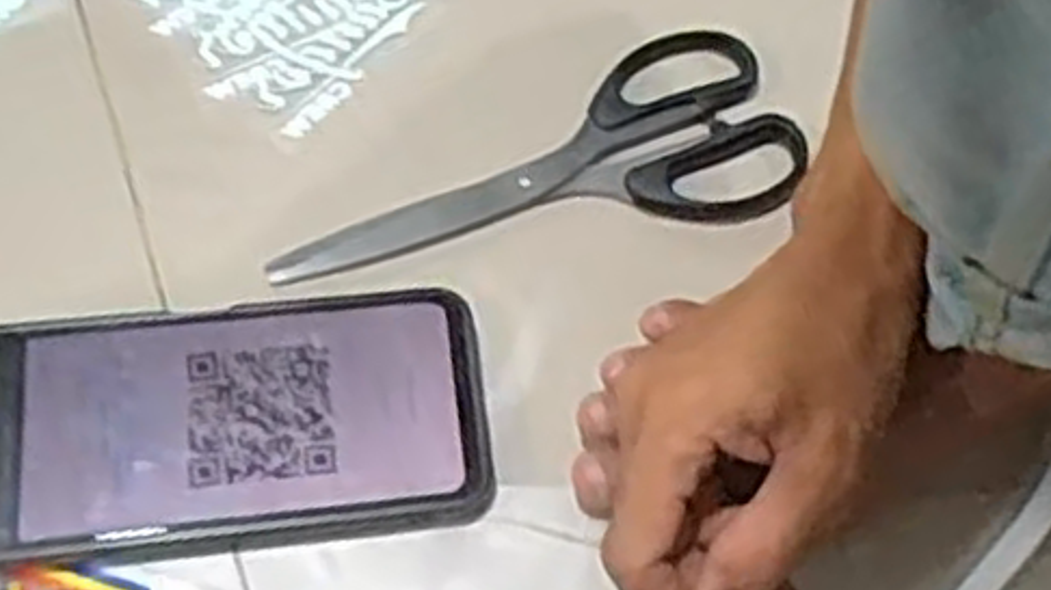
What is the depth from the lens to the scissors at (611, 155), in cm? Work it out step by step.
Edges: (274, 257), (799, 183)
Real span across the line of sight ≈ 19.4 cm
Span in pixels = √((799 - 274)² + (257 - 183)²) = 530 px
Focal length ≈ 1410 px
Distance = focal length × real span / span in pixels = 1410 × 19.4 / 530 = 51.6 cm
